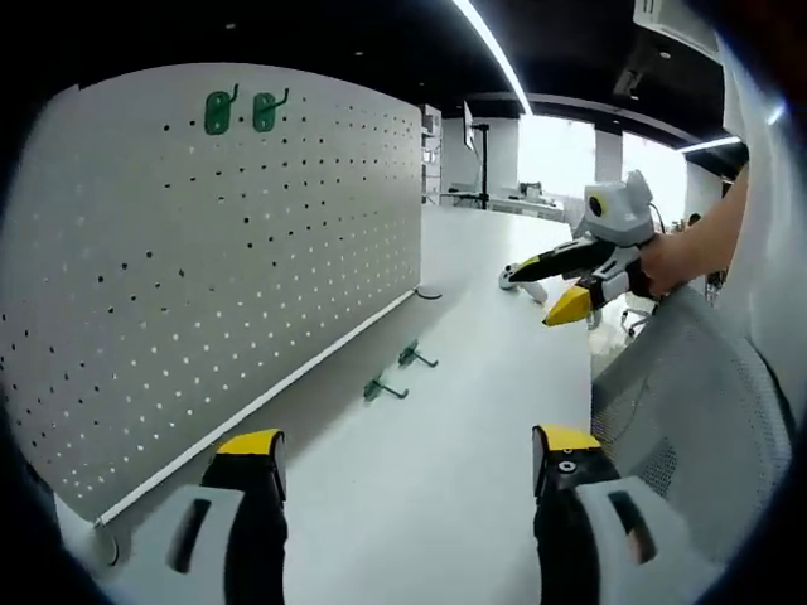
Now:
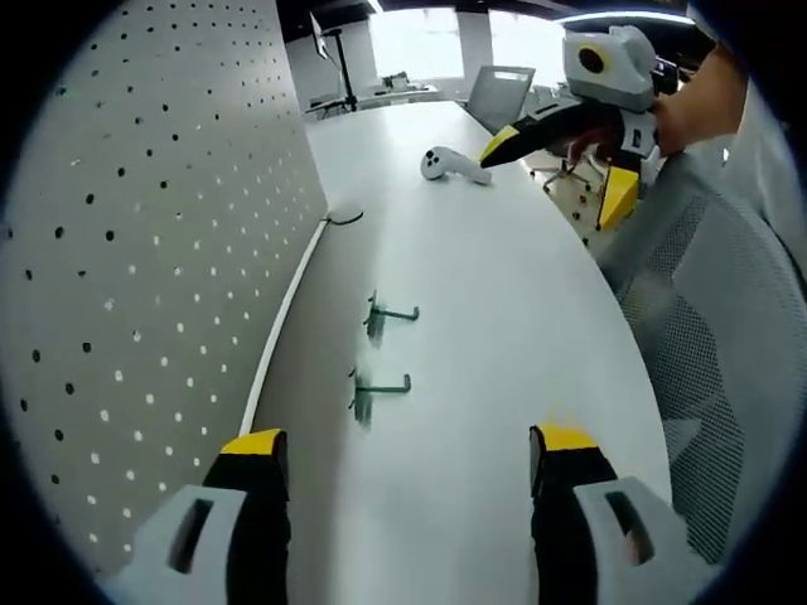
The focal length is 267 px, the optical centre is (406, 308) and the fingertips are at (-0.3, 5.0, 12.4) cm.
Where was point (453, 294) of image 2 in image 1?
[468, 363]
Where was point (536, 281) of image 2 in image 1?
[530, 376]
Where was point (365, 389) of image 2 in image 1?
[380, 385]
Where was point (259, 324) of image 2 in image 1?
[319, 340]
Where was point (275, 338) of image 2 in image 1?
[332, 350]
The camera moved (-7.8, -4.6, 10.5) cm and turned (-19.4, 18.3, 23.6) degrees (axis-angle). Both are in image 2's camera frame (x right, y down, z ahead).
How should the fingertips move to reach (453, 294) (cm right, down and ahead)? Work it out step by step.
Match in image 1: (468, 363)
Lens distortion: small
Without the rotation = (468, 363) rotated by (19.4, -18.3, -23.6) degrees = (381, 262)
Disparity in x = 381 - 453 = -72 px
Pixels from centre = 381 - 406 = -25 px
Depth = (focal length * move right - pixels from centre * move ahead) / disparity = (267 * (-7.8) - (-25) * 10.5) / (-72) = (-2082.6 - (-262.5)) / (-72) = -1820.1 / (-72) = 25.3 cm
Right of the camera = (x - centre x) * depth / focal length = (453 - 406) * 25.3 / 267 = 4.5 cm
Down from the camera = (y - centre y) * depth / focal length = (294 - 308) * 25.3 / 267 = -1.3 cm
From the fingertips = (right, down, depth) - fingertips = (4.5, -1.3, 25.3) - (-0.3, 5.0, 12.4) = (4.8, -6.3, 12.9) cm
Between the fingers? no
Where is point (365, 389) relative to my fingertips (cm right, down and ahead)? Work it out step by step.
Match in image 1: (380, 385)
Lens distortion: small
Without the rotation = (380, 385) rotated by (19.4, -18.3, -23.6) degrees = (309, 318)
Disparity in y = 318 - 389 = -71 px
Pixels from centre = 318 - 308 = 10 px
Depth = (focal length * move down - pixels from centre * move ahead) / disparity = (267 * (-4.6) - 10 * 10.5) / (-71) = (-1228.2 - 105) / (-71) = -1333.2 / (-71) = 18.8 cm
Right of the camera ~ -3.1 cm
Down from the camera ~ 6.0 cm
From the fingertips = (right, down, depth) - fingertips = (-3.1, 6.0, 18.8) - (-0.3, 5.0, 12.4) = (-2.8, 1.0, 6.4) cm
Between the fingers? no
